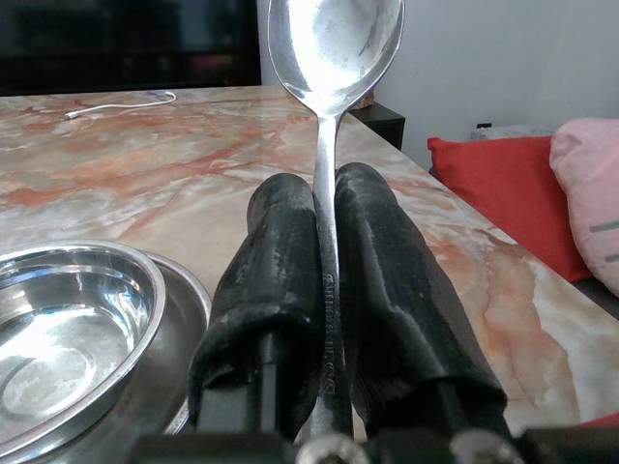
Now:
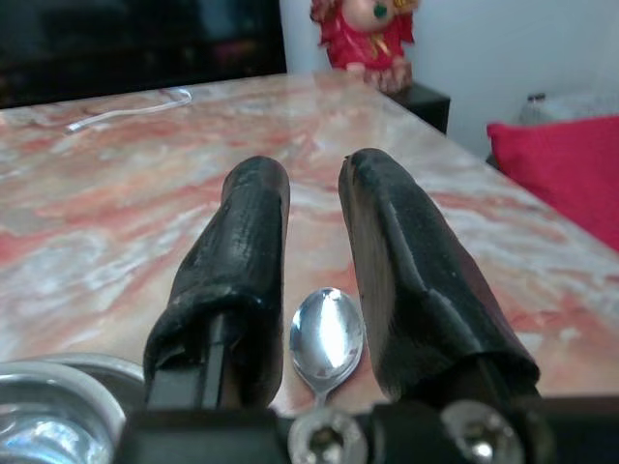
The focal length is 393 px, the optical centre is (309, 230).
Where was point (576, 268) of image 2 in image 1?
[457, 224]
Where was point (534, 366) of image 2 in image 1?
on the gripper
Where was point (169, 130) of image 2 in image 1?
[157, 123]
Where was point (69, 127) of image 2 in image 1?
[67, 114]
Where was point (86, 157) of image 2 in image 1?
[85, 138]
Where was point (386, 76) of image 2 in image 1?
hidden
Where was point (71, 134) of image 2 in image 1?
[69, 120]
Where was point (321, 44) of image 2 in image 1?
hidden
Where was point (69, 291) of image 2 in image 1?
[87, 226]
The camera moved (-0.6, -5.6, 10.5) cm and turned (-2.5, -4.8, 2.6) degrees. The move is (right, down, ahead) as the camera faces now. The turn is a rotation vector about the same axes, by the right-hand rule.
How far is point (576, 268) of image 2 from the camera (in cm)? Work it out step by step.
Match in image 1: (457, 224)
Lens distortion: small
With the camera's turn undone = (457, 224) rotated by (2.5, 4.8, -2.6) degrees = (495, 199)
Disparity in x = 495 - 576 = -81 px
Pixels from centre = 495 - 309 = 186 px
Depth = (focal length * move right - pixels from centre * move ahead) / disparity = (393 * (-0.6) - 186 * 10.5) / (-81) = (-235.8 - 1953) / (-81) = -2188.8 / (-81) = 27.0 cm
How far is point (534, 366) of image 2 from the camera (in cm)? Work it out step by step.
Match in image 1: it moves with the camera, so can't triangulate
Estimated depth: about 6.9 cm
